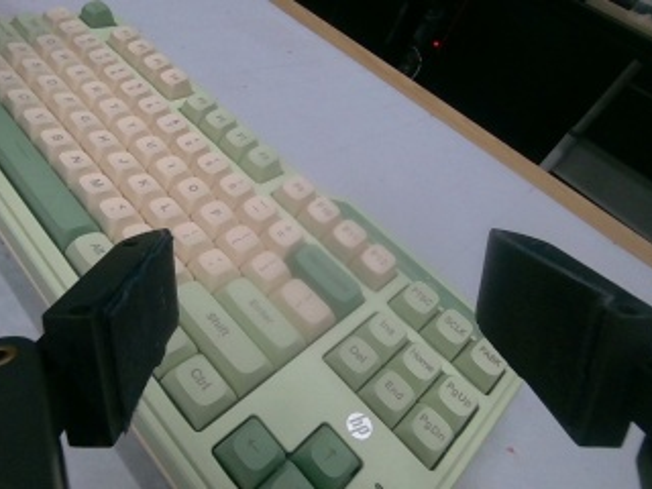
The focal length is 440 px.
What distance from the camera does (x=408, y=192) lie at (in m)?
0.340

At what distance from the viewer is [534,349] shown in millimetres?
86

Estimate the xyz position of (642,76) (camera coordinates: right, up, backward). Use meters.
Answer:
(0.922, 0.492, -1.360)

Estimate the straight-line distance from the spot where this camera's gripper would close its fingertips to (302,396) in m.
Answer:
0.076

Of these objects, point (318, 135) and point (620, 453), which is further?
point (318, 135)

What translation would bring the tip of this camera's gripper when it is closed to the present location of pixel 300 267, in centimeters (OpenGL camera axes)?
(-1.2, -0.4, -8.9)

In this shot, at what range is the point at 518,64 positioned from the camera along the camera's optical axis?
1.630m

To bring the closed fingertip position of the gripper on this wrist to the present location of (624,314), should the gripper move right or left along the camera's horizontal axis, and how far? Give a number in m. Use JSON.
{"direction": "right", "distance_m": 0.044}

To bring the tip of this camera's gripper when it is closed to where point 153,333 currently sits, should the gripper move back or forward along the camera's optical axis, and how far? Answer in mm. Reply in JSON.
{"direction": "back", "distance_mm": 28}

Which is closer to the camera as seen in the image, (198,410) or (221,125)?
(198,410)

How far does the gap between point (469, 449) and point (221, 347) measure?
0.342 ft

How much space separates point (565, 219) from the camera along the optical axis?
1.298ft

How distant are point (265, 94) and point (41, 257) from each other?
0.247 meters

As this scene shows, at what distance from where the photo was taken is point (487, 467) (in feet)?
0.669

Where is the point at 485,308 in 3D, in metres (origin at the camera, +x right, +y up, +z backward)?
(0.035, -0.014, -0.100)

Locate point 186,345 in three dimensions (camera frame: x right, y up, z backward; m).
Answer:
(-0.052, -0.037, -0.160)

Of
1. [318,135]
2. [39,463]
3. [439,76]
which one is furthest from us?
[439,76]

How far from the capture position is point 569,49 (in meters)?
1.495

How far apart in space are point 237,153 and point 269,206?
4.5 cm

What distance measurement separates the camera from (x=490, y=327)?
0.099 m

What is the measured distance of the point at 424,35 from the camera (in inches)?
72.68

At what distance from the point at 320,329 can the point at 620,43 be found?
49.22 inches

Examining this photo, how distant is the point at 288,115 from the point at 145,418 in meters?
0.272

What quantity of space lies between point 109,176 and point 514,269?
0.190 metres

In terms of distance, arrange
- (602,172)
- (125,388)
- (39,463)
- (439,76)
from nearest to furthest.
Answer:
(39,463) < (125,388) < (602,172) < (439,76)

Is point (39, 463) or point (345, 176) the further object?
point (345, 176)

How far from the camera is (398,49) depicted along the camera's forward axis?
5.982 ft
